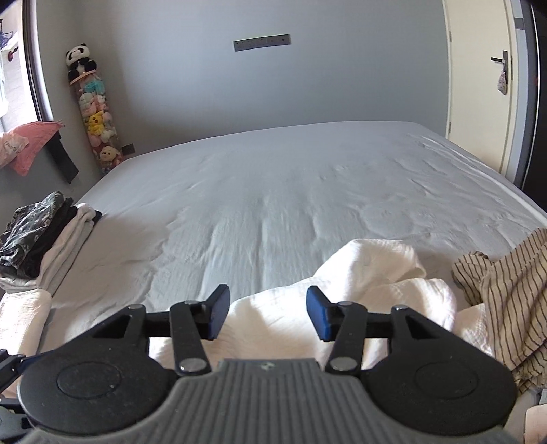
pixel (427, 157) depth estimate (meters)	0.78
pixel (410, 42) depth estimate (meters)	1.49
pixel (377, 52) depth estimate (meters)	1.58
